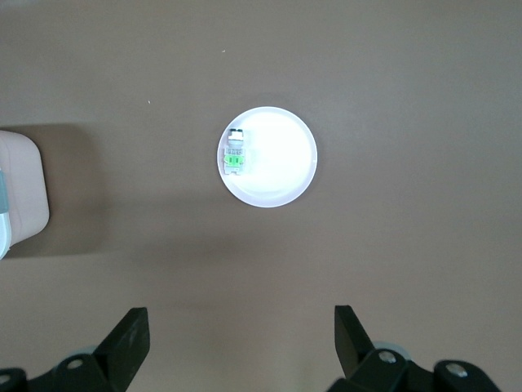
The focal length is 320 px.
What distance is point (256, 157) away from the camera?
0.593 meters

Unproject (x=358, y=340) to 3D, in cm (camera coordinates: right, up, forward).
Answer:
(3.6, -5.3, 11.6)

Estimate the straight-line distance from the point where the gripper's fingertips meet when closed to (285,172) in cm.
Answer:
44.8

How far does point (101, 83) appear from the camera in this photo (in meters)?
0.583

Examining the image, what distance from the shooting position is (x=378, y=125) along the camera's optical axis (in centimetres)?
58.5

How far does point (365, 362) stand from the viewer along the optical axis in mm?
105

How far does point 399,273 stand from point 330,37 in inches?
18.45

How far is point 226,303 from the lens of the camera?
638mm

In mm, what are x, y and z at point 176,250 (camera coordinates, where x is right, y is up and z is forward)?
(-173, -105, 625)

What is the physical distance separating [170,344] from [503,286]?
68.3cm

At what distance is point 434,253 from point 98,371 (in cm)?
64.9

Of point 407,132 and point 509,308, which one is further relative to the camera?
point 509,308

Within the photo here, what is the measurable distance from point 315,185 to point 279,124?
13.3cm

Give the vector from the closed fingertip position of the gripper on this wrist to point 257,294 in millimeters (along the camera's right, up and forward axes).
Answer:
(1, -134, 471)

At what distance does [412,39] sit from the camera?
0.564 metres

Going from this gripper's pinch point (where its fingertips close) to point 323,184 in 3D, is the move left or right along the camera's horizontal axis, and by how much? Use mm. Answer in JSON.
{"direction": "right", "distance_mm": 127}

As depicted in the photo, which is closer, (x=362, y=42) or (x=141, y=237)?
(x=362, y=42)

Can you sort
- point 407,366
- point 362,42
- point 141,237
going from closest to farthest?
point 407,366 → point 362,42 → point 141,237

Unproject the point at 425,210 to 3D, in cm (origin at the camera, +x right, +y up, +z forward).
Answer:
(31.5, -2.5, 60.6)

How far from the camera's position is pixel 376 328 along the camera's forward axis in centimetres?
64.1

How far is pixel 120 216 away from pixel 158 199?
0.277 ft

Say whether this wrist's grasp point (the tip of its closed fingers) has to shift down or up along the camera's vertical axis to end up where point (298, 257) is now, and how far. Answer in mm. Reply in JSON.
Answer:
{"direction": "down", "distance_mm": 59}

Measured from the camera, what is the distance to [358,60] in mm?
570

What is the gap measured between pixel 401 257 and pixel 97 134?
2.073ft

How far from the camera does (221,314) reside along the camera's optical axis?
0.642 meters

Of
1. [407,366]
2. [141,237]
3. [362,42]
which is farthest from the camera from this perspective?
[141,237]

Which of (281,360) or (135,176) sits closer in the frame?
(135,176)
